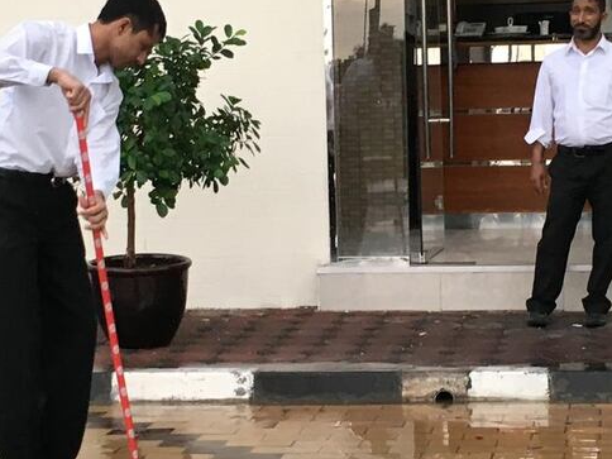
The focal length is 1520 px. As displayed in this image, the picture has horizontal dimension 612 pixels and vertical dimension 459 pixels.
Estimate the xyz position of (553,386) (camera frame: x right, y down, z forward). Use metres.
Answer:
(1.14, 0.72, 6.96)

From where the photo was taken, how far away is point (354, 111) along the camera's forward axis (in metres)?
9.06

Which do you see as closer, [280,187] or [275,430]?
[275,430]

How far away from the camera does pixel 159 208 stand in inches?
305

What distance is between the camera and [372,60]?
29.6 ft

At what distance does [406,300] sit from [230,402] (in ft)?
6.67

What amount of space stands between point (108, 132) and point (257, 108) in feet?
12.9

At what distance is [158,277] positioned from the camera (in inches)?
305

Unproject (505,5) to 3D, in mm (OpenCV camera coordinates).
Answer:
(1994, -2241, 15121)

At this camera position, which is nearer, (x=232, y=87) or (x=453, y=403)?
(x=453, y=403)

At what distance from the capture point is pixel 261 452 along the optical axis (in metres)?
6.15

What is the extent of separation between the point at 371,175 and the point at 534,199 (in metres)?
2.69

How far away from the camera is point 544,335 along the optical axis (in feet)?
26.3

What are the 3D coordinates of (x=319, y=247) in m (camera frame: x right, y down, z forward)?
(0.08, 0.11, 9.17)

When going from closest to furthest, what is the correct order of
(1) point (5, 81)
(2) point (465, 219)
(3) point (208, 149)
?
(1) point (5, 81) < (3) point (208, 149) < (2) point (465, 219)

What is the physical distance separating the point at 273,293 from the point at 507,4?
6839 mm

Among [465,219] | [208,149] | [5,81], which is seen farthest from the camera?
[465,219]

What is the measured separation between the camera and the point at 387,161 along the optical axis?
9.11 metres

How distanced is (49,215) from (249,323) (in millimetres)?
3638

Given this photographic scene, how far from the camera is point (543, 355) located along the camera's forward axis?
7.44 metres

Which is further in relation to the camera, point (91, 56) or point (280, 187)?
point (280, 187)

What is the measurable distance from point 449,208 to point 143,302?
427cm

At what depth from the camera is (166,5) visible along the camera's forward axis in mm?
9181
